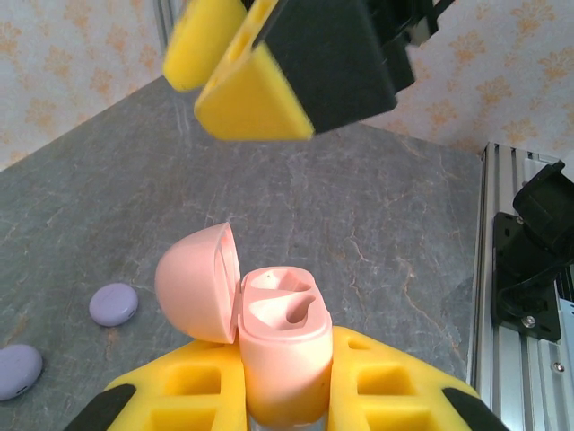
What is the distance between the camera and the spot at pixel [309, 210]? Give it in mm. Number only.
524

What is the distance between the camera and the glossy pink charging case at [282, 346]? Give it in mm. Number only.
66

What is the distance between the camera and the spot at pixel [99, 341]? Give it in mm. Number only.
368

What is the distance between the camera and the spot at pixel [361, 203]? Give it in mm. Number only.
541

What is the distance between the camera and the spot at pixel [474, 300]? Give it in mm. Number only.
429

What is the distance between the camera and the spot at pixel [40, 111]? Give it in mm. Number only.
605

